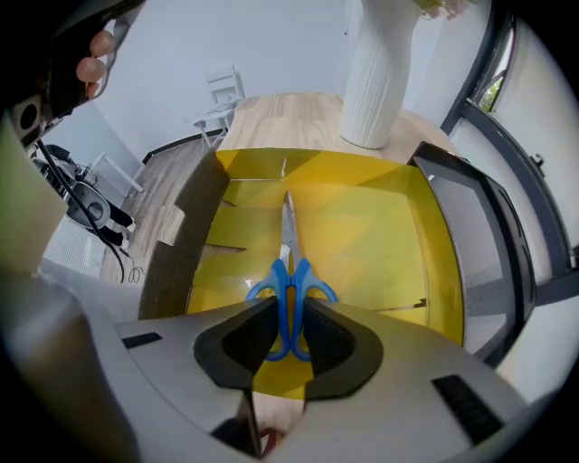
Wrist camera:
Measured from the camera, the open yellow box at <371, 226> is 5.3 inches away.
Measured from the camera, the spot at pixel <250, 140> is 8.8 inches away.
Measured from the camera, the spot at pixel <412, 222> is 5.2 inches away.
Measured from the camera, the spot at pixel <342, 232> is 5.3 inches away.
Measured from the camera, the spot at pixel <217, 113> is 38.0 inches away.
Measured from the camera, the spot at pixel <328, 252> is 5.0 inches away.
